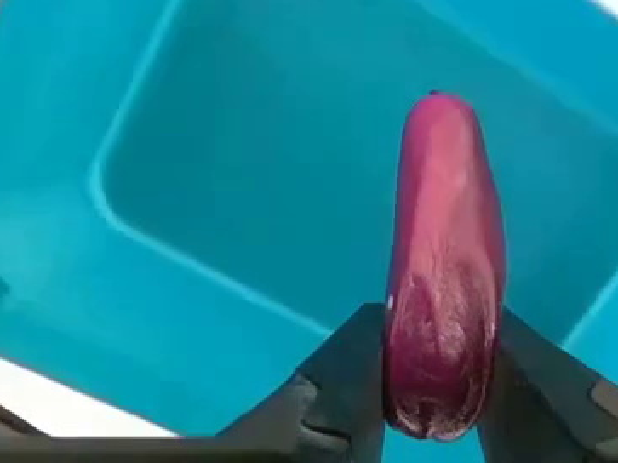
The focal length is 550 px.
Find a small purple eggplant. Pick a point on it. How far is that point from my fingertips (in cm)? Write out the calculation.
Where the fingertips would meet: at (433, 321), depth ≈ 10.9 cm
Small purple eggplant: at (448, 269), depth ≈ 8.9 cm
Forward = object depth − fingertip depth = 8.9 − 10.9 = -2.0 cm
Right of the fingertips ≈ 0.0 cm
Down from the fingertips ≈ -1.2 cm
Total distance = √(forward² + right² + down²) = √((-2.0)² + 0.0² + (-1.2)²) = 2.3 cm
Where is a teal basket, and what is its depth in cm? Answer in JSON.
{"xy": [148, 234], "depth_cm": 17.9}
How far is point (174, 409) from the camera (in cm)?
19.8
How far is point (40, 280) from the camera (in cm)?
18.1
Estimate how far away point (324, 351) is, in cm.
8.1
